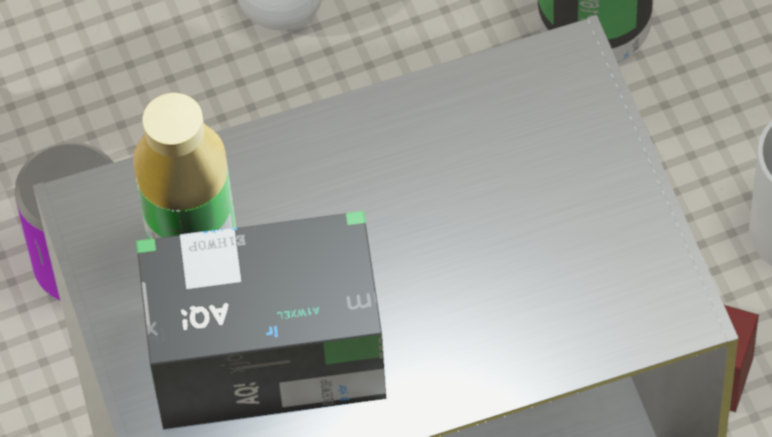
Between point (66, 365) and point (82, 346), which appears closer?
point (82, 346)

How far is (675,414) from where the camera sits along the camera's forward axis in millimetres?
2048

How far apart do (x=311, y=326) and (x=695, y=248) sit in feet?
0.75

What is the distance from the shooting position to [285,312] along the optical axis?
1783mm

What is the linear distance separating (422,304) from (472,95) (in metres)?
0.13

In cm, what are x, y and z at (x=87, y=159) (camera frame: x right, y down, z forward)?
(-20.6, -4.1, 243.0)

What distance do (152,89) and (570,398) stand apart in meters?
0.57

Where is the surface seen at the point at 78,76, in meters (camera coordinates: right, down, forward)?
(-0.227, -0.105, 2.594)

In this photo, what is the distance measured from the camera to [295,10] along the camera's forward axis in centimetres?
256.4

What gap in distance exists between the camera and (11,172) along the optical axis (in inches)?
100.59

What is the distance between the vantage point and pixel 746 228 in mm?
2511

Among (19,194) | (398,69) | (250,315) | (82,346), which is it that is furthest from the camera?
(398,69)

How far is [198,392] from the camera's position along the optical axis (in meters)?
1.80

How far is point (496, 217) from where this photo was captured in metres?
1.89

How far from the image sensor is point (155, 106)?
5.846 ft

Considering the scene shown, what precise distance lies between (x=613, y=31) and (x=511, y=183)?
655 millimetres

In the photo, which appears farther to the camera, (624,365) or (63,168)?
(63,168)
